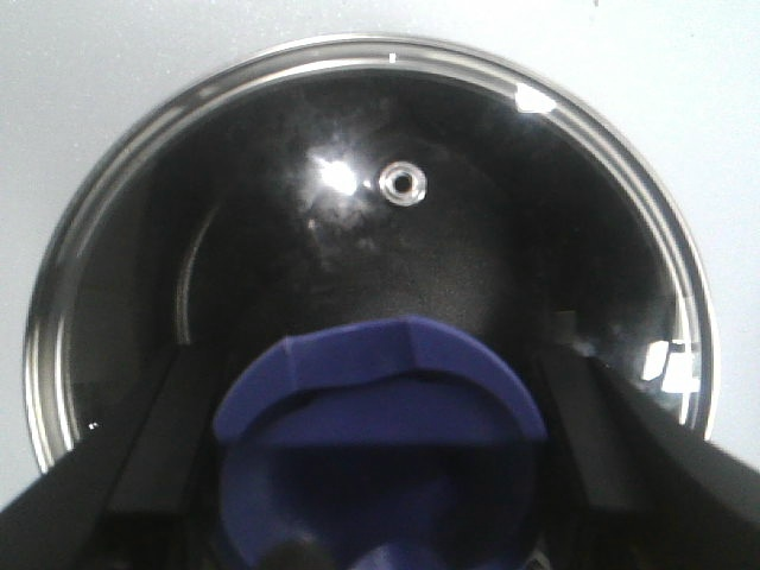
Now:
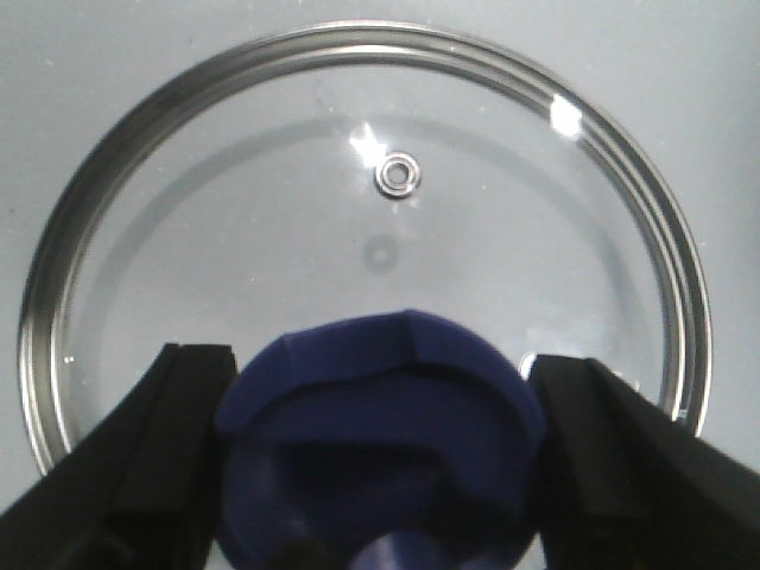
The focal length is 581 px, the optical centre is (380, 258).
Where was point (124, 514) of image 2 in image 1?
on the gripper
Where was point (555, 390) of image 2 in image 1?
on the gripper
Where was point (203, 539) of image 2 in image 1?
on the gripper
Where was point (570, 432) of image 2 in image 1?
on the gripper
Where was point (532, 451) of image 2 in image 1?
on the gripper
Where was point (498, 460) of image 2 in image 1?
moved
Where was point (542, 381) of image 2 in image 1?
on the gripper
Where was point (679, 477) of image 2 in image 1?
on the gripper
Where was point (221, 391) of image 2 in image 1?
on the gripper
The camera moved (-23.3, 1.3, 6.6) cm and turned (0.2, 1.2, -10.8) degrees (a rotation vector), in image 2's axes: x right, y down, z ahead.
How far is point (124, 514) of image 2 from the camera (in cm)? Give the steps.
In image 1: it moves with the camera, so can't triangulate
Estimated depth ≈ 7.5 cm
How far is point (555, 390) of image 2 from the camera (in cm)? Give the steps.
In image 1: it moves with the camera, so can't triangulate
Estimated depth ≈ 10.1 cm
